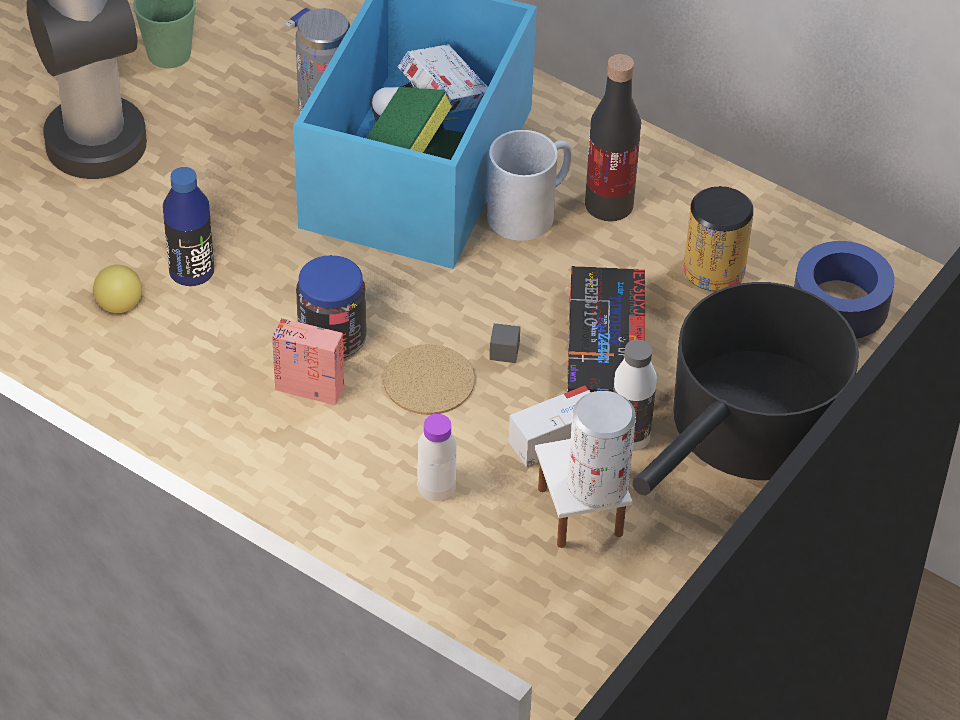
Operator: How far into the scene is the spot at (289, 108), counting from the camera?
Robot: The range from the camera to the spot at (289, 108) is 10.8 feet.
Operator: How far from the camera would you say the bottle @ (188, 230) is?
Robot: In this image, the depth of the bottle @ (188, 230) is roughly 9.8 feet.
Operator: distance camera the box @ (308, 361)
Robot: In camera coordinates, the box @ (308, 361) has a depth of 9.5 feet.
